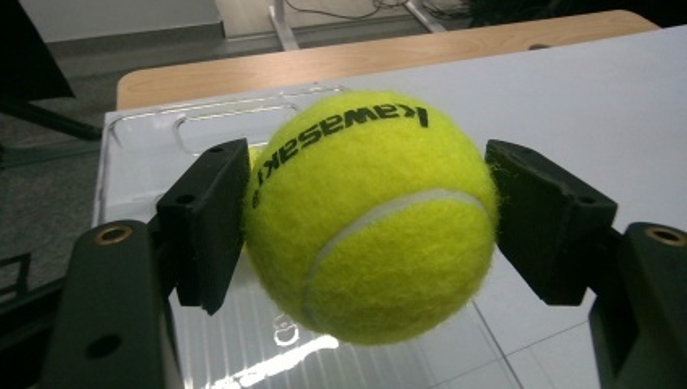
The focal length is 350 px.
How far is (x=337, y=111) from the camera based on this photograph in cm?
9.0

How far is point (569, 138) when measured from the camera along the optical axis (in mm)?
349

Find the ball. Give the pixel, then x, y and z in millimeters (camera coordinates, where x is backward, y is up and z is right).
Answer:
[368,219], at (-77, -5, 5)

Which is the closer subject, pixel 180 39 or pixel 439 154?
pixel 439 154

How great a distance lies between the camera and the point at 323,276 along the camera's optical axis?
81 millimetres

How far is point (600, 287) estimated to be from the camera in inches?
3.00

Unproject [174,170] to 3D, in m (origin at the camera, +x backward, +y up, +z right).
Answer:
(-0.282, 0.019, -0.136)

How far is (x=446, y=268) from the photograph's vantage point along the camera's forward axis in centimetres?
8.1

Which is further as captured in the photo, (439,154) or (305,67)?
(305,67)

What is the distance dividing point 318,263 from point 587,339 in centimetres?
23.3

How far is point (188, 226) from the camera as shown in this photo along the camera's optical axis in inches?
2.97

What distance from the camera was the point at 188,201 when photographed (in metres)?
0.080

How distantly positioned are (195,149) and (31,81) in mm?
1161

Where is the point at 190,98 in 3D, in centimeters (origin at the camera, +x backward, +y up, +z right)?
(-38.2, 10.5, -16.7)

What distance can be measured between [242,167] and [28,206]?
128.2 cm

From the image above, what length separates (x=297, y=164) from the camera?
8.5 cm

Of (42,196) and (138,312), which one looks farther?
(42,196)

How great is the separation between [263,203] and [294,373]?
148 millimetres
